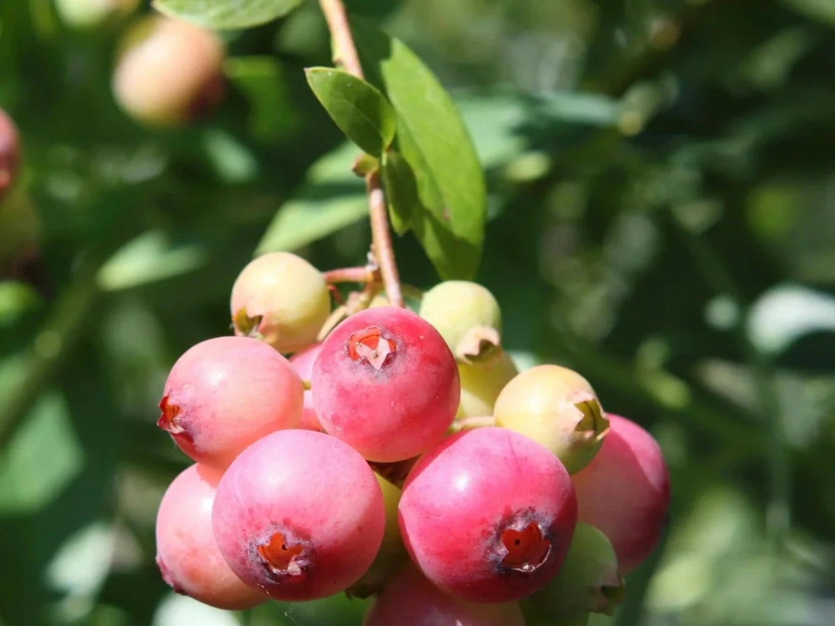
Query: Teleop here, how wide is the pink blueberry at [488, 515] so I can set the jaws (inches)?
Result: 0.5 in.
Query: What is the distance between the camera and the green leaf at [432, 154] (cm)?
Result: 15.8 cm.
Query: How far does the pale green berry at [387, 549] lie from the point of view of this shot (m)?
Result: 0.144 m.
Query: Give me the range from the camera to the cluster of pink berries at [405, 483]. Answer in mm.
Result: 143 mm.
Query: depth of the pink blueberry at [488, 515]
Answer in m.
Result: 0.133 m.
